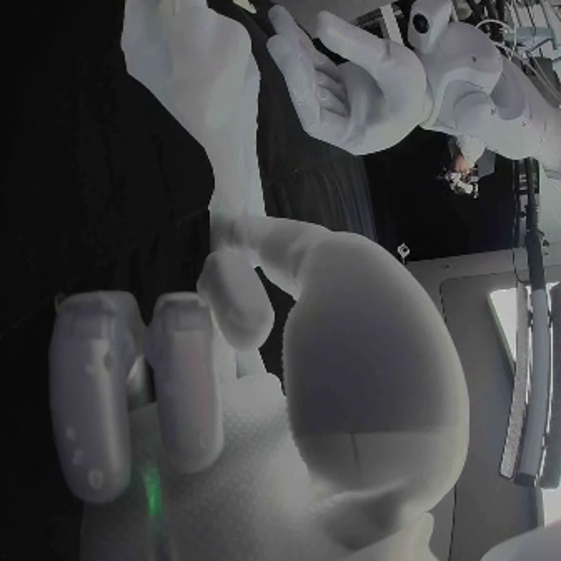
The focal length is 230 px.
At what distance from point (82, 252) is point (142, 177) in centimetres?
19.0

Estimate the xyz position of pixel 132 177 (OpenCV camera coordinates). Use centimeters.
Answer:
(-32.6, -18.1, 40.7)

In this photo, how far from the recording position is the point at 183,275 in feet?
1.726

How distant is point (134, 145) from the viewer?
1.323 ft

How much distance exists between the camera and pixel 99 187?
0.345m

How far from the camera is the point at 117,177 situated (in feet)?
1.239

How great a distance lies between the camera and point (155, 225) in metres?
0.462

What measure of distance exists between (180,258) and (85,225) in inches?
9.22

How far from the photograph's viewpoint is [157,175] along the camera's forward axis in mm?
459

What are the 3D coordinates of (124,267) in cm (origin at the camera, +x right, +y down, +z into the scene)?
(-32.7, -2.1, 39.9)

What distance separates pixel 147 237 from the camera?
17.52 inches

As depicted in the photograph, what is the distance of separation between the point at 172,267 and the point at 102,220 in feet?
0.611

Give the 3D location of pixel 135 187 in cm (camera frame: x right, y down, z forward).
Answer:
(-32.0, -16.5, 41.6)

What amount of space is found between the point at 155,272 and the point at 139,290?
0.173ft

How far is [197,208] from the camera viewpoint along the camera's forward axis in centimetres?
56.2

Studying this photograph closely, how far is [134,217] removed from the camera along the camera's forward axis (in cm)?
41.6
